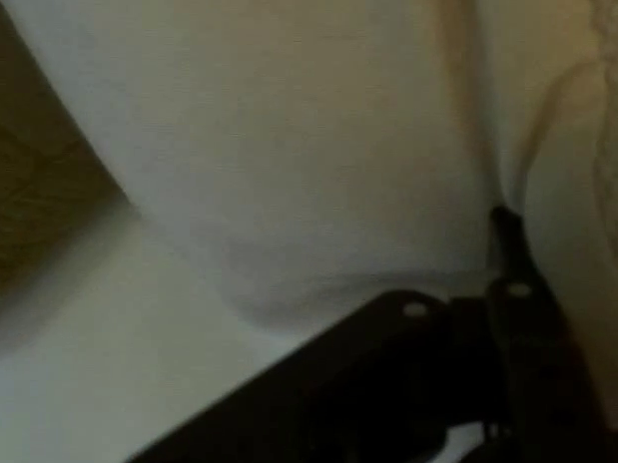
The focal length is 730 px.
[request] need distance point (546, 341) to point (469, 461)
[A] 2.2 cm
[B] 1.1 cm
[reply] [A]
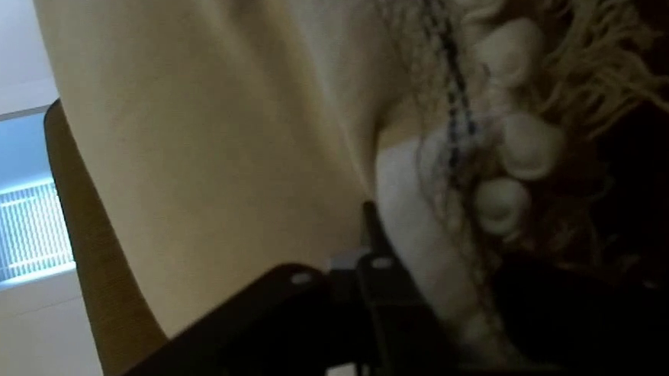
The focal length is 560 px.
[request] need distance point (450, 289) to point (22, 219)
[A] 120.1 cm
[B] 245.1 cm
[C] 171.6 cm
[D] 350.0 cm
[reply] [D]
